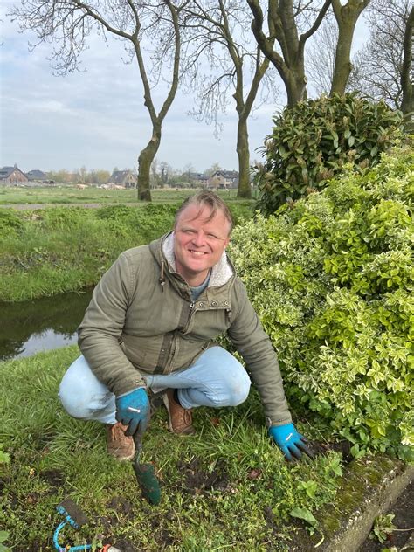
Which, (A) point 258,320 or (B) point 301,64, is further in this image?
(B) point 301,64

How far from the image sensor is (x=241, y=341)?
8.05ft

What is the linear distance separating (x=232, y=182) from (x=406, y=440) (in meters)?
24.2

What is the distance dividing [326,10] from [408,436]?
11.8m

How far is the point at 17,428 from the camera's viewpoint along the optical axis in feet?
8.49

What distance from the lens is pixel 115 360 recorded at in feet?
6.88

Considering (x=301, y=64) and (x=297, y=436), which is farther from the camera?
(x=301, y=64)

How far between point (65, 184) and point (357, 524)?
27.9m

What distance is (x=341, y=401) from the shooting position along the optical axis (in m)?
2.41

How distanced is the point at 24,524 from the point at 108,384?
673 millimetres

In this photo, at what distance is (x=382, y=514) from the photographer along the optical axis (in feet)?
7.62

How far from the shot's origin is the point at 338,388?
239 cm

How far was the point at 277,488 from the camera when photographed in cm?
210

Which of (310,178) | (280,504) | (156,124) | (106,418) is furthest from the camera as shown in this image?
(156,124)

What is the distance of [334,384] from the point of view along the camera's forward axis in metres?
2.41

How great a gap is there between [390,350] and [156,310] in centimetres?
128

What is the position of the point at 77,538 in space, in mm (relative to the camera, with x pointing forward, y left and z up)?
(1817, 547, -1106)

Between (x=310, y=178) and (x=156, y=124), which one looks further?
(x=156, y=124)

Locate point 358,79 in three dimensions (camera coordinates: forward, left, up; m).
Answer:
(24.27, -8.53, 11.08)

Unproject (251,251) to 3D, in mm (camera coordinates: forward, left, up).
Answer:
(3236, -338, 180)

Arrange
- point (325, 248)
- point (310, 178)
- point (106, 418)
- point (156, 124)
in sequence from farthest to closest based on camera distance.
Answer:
point (156, 124), point (310, 178), point (325, 248), point (106, 418)

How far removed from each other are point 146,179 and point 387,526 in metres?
15.7

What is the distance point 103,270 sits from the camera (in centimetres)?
873
